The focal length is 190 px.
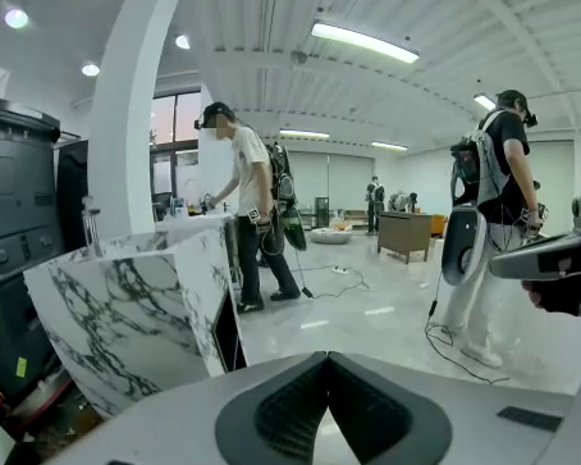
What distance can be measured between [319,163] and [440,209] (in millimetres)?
3771

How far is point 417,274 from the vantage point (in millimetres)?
2088

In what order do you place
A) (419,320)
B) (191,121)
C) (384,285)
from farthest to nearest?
(191,121), (384,285), (419,320)

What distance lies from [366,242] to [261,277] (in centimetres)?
268.5

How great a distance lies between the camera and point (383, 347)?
0.99 m

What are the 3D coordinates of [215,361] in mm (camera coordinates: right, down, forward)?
(-193, 306, 405)

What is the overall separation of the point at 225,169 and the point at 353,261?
4.38 meters

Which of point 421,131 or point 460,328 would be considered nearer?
point 460,328

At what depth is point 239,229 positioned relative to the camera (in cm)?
148.2

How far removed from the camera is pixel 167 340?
325mm

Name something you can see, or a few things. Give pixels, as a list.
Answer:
- marble block (142, 310)
- white pillar (123, 144)
- person (247, 214)

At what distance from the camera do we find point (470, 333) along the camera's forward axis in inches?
30.62

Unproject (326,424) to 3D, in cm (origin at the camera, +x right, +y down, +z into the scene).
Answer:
(12.1, 79.8, 57.2)

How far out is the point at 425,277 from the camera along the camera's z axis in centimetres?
199.7

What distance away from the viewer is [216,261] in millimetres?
598

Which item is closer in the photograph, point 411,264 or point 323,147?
point 411,264

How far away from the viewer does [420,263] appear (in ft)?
8.25

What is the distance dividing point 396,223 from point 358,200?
3269 millimetres
